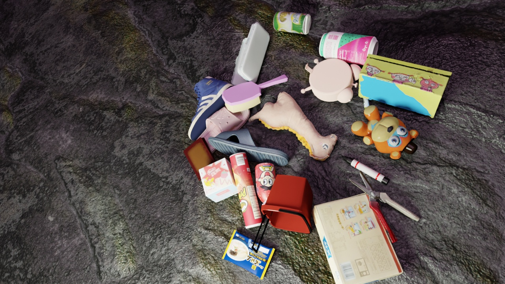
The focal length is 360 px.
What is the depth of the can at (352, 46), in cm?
113.5
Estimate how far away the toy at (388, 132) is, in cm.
99.3
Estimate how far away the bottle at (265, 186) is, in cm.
105.5
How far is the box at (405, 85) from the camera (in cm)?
100.3
